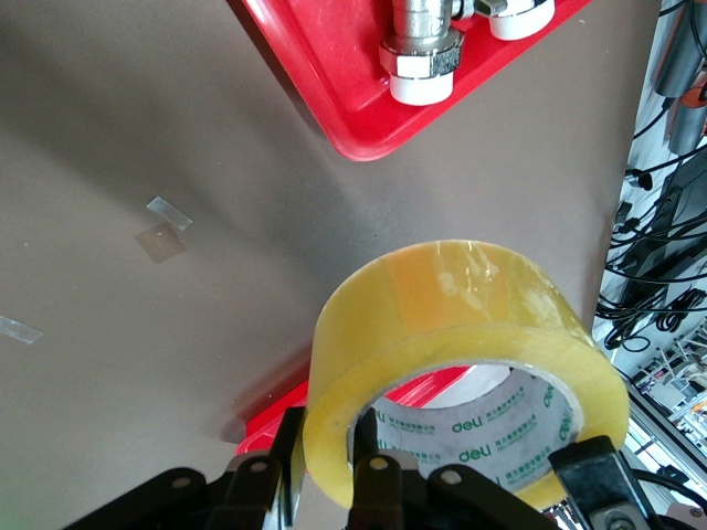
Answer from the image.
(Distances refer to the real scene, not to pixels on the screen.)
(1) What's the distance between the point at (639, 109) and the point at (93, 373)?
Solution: They're about 593 mm apart.
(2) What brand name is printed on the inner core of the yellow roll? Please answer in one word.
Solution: Deli
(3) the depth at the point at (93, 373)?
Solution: Close to 347 mm.
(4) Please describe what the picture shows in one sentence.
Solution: A black gripper is positioned at a roll of yellow tape on a grey surface, with a red tray holding metal and white fittings nearby and black cables in the background.
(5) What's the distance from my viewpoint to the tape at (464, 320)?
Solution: Looks like 117 mm.
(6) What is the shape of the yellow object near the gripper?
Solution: It is a hollow cylindrical ring.
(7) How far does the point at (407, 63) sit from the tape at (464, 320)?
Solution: Roughly 188 mm.
